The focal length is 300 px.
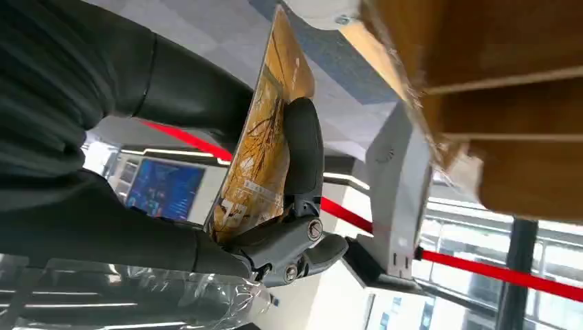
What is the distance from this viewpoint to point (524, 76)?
0.091 m

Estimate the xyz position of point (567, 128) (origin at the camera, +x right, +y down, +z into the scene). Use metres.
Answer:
(0.090, -0.013, 0.097)

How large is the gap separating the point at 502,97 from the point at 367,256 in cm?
115.2

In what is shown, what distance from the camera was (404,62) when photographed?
0.111m

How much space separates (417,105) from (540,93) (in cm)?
4.1

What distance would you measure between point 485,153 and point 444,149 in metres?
0.022

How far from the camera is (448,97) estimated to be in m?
0.127

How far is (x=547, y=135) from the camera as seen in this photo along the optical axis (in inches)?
3.92

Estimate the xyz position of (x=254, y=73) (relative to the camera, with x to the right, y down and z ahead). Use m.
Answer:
(-0.282, -0.699, 2.213)

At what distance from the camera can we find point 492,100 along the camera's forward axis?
0.116 meters

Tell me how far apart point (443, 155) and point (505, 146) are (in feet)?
0.092

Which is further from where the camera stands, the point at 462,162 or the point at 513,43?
the point at 462,162

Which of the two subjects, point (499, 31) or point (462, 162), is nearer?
point (499, 31)

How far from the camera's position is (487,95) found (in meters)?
0.118

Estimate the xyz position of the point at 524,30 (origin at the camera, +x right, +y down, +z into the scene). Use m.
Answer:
(0.075, -0.044, 0.095)

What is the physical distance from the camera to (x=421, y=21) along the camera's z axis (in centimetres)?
11.4

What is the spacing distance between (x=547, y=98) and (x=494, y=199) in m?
0.047

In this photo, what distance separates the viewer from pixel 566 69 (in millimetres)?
84

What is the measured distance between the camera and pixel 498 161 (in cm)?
13.5

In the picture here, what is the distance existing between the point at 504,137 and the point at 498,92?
0.019 m
